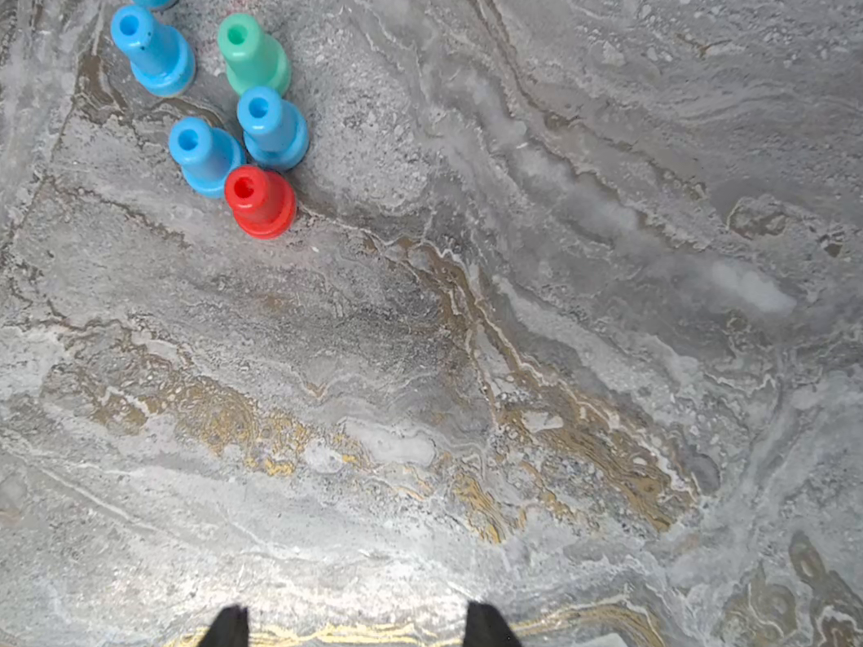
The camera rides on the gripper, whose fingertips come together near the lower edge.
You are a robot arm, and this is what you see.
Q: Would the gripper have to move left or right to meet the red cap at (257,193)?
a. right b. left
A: b. left
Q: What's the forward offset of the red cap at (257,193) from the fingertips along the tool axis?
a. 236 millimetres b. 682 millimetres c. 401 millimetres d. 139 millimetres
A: d. 139 millimetres
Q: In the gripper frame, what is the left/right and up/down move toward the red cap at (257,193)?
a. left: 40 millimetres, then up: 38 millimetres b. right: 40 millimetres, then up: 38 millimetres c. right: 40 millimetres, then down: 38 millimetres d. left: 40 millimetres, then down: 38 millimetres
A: a. left: 40 millimetres, then up: 38 millimetres
